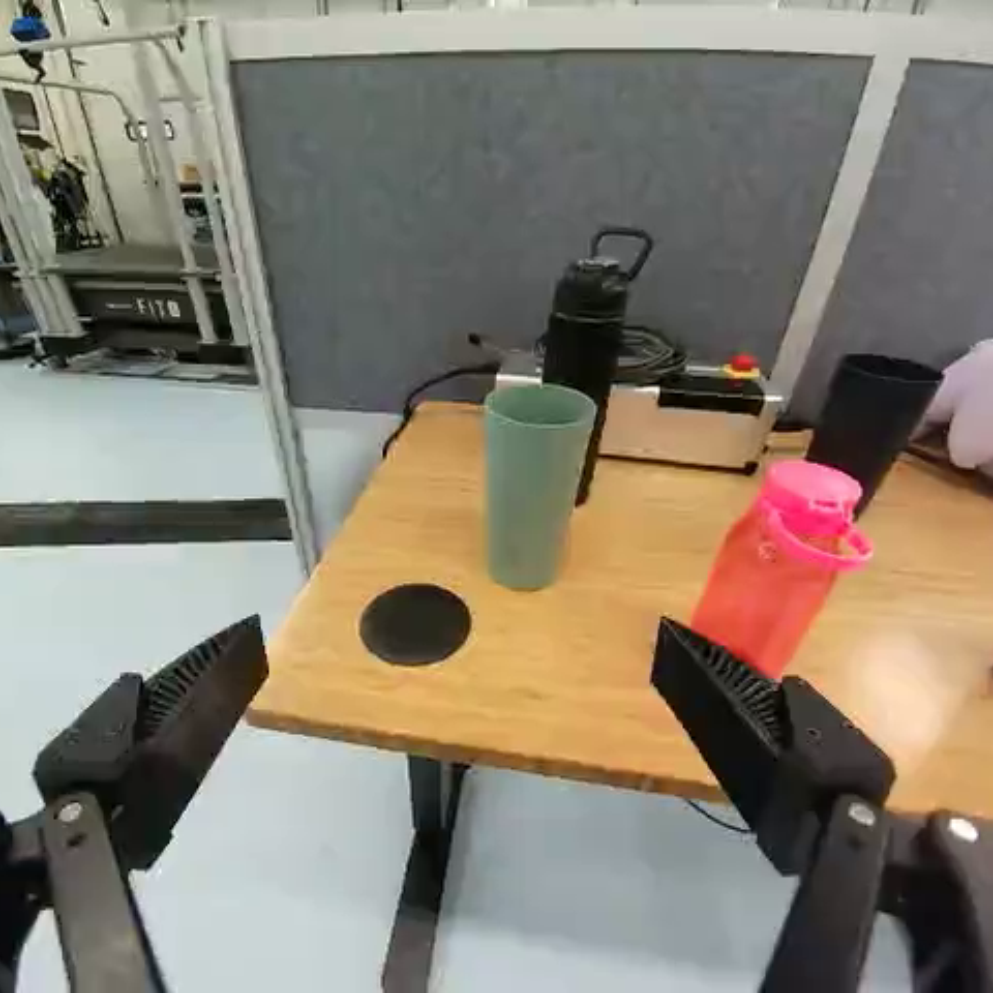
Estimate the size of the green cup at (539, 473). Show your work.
Physical size ≈ 18.0 cm
Edges: (539, 385), (539, 588)
Size in pixels = 588 - 385 = 203 px
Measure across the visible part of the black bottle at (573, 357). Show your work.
Physical size ≈ 7.1 cm
Edges: (545, 350), (615, 368)
Size in pixels = √((615 - 545)² + (368 - 350)²) = 72 px
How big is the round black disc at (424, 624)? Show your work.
Physical size ≈ 9.2 cm
Edges: (360, 624), (470, 624)
Size in pixels = 470 - 360 = 110 px
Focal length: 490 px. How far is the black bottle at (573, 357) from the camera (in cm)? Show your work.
Depth = focal length × physical size / size in pixels = 490 × 7.1 / 72 = 48.3 cm
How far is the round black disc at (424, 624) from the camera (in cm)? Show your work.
Depth = focal length × physical size / size in pixels = 490 × 9.2 / 110 = 41.0 cm
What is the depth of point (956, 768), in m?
0.31
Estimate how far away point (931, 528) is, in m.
0.54
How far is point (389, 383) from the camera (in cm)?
88.2
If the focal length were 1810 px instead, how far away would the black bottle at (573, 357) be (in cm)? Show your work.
Depth = focal length × physical size / size in pixels = 1810 × 7.1 / 72 = 178.5 cm
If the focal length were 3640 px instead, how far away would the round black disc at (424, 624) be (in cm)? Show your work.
Depth = focal length × physical size / size in pixels = 3640 × 9.2 / 110 = 304.4 cm
